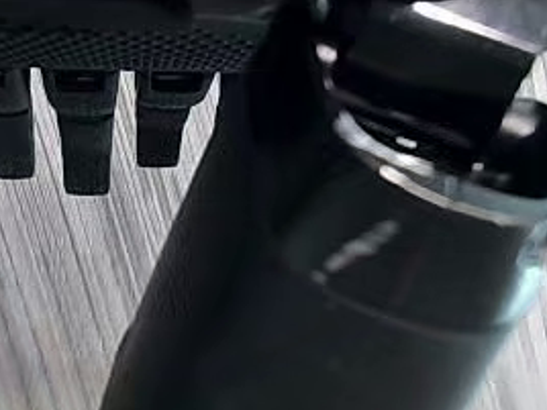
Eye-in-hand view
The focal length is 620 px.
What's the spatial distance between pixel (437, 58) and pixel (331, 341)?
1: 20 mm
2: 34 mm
2
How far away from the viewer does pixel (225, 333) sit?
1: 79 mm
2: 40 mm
1
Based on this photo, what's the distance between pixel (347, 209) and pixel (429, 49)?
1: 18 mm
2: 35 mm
1
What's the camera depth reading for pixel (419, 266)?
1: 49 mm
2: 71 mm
2
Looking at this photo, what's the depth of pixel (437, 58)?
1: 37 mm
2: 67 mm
2
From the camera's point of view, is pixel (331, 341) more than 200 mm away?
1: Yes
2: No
2
